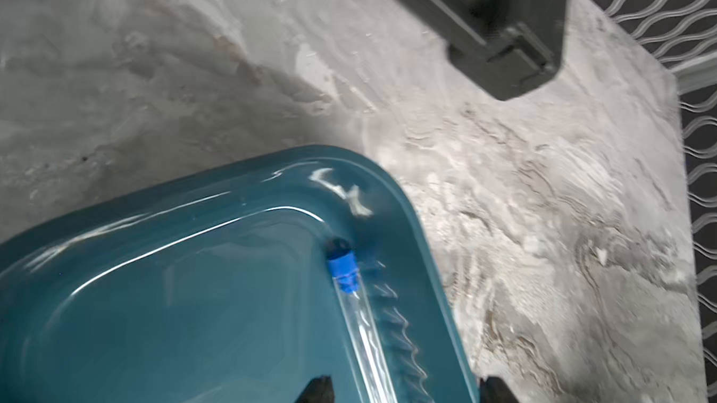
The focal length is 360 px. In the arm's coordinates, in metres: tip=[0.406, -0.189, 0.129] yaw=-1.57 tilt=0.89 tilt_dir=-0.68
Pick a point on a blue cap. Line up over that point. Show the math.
Blue cap: pixel (344, 270)
Where the gripper would land: (275, 339)
Gap right in the image: about 0.034 m
Gap up in the image: about 0.032 m
Image right, in the arm's axes = (cos(yaw), sin(yaw)) = (cos(-1.57), sin(-1.57)) = (0.001, -1.000)
Image up, in the arm's axes = (-sin(yaw), cos(yaw)) = (1.000, 0.001)
Move = gap right * image right + gap up * image up = 0.034 * (0.001, -1.000) + 0.032 * (1.000, 0.001) = (0.032, -0.034) m
New position = tip + move = (0.406, -0.189) + (0.032, -0.034) = (0.438, -0.223) m
Distance to move = sqrt(0.032^2 + (-0.034)^2) = 0.047 m
Already lined up (within 0.02 m)? 0.047 >= 0.02, so no
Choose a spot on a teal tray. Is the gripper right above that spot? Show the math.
Teal tray: pixel (114, 359)
Where the gripper would land: (275, 339)
Gap right in the image: about -0.064 m
Gap up in the image: about -0.001 m
Image right, in the arm's axes = (cos(yaw), sin(yaw)) = (cos(-1.57), sin(-1.57)) = (0.001, -1.000)
Image up, in the arm's axes = (-sin(yaw), cos(yaw)) = (1.000, 0.001)
Move = gap right * image right + gap up * image up = -0.064 * (0.001, -1.000) + (-0.001) * (1.000, 0.001) = (-0.001, 0.064) m
New position = tip + move = (0.406, -0.189) + (-0.001, 0.064) = (0.405, -0.125) m
Distance to move = sqrt((-0.001)^2 + 0.064^2) = 0.064 m
Lined up (within 0.02 m)? 0.064 >= 0.02, so no
